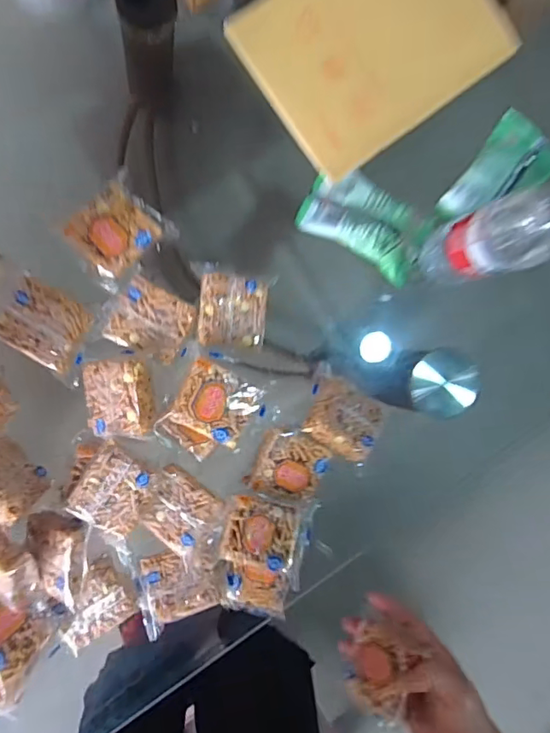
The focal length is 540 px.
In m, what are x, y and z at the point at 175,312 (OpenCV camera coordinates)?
(-0.096, -0.050, 0.509)

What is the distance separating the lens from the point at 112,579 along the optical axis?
512 mm

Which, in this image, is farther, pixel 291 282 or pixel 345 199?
pixel 291 282

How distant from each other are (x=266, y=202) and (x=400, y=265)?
1.742 ft

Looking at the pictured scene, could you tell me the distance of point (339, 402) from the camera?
53.8cm

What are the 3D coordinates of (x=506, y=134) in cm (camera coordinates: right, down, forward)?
(24.7, -24.8, 60.0)

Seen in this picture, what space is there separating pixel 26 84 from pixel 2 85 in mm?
52

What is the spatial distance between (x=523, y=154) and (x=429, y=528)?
117.1cm

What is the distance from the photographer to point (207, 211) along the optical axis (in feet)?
3.305

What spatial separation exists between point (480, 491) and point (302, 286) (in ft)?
2.696

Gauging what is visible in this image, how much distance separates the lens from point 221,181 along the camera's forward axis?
995 mm

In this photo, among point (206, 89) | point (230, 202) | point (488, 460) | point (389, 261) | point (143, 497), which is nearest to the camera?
point (143, 497)

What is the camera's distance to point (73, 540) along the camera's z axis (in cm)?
46.2

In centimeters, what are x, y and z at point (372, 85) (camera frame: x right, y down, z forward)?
(9.9, -28.7, 56.7)

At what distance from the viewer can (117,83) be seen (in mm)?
894

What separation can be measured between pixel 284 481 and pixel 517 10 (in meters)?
0.992

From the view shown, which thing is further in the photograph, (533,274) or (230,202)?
(533,274)

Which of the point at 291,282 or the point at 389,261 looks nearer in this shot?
the point at 389,261

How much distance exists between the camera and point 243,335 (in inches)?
20.63

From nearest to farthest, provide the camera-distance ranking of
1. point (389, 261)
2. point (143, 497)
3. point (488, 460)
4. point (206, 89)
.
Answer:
point (143, 497) < point (389, 261) < point (206, 89) < point (488, 460)

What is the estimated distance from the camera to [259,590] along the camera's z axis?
0.536m

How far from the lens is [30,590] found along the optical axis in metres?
0.460

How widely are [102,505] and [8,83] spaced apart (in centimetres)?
83.3
